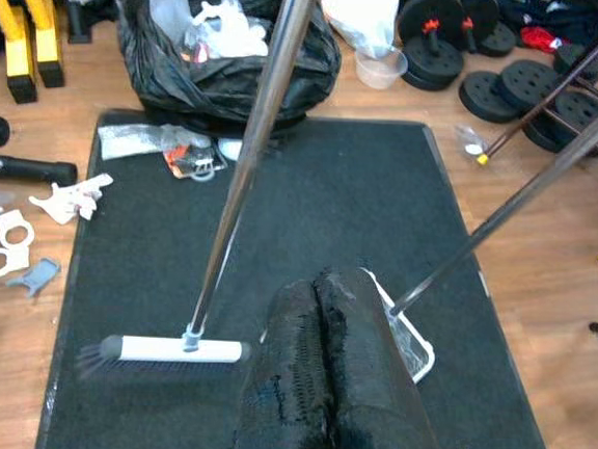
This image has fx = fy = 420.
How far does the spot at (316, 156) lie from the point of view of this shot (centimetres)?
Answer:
110.2 centimetres
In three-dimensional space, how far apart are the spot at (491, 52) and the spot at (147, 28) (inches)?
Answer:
45.8 inches
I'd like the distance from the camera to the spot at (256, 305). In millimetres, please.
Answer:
875 millimetres
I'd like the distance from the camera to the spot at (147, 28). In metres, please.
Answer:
0.861 metres
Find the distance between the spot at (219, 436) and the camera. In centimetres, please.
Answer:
74.4 centimetres
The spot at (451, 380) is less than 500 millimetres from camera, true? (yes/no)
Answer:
no
